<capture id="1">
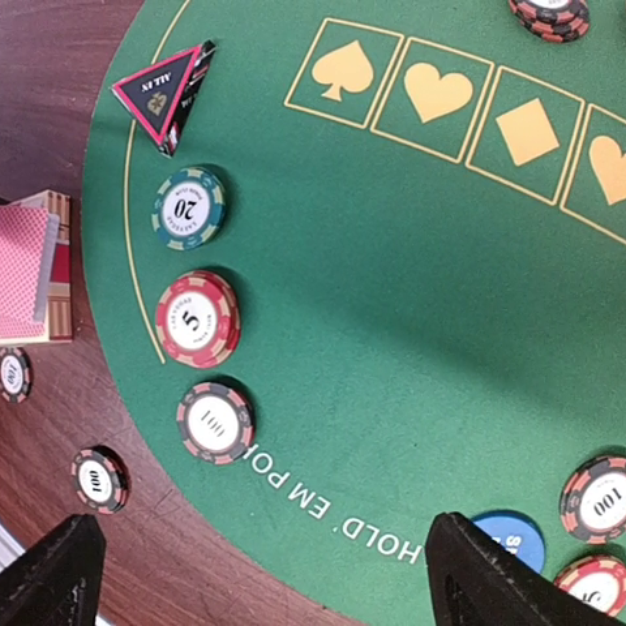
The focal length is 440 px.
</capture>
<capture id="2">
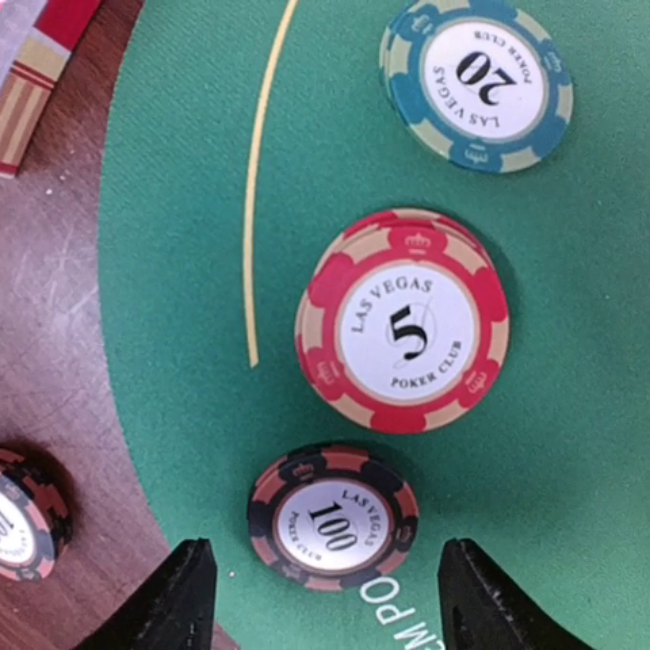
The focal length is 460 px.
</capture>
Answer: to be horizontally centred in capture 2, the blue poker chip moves left.
